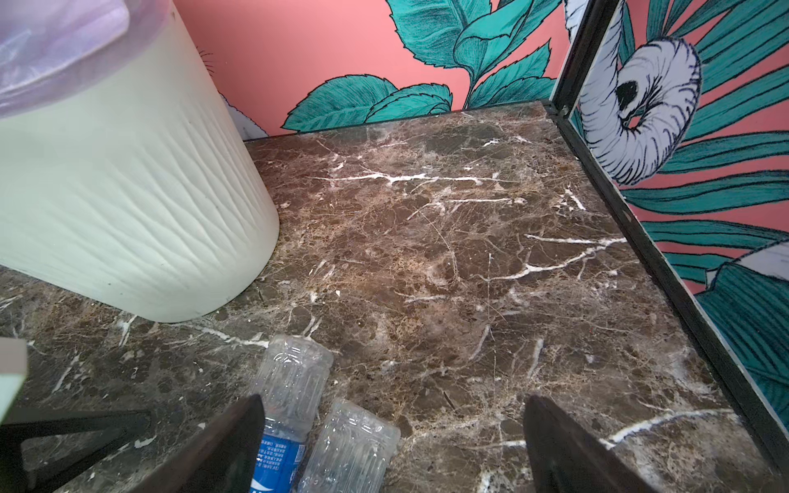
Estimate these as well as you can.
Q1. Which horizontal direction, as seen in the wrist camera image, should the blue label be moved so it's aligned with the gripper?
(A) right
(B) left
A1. (A)

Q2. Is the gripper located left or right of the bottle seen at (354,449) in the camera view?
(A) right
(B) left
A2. (A)

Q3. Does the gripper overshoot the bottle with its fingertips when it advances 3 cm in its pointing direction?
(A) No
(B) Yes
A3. (A)

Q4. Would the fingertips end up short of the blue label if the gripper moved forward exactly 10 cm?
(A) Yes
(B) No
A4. (B)

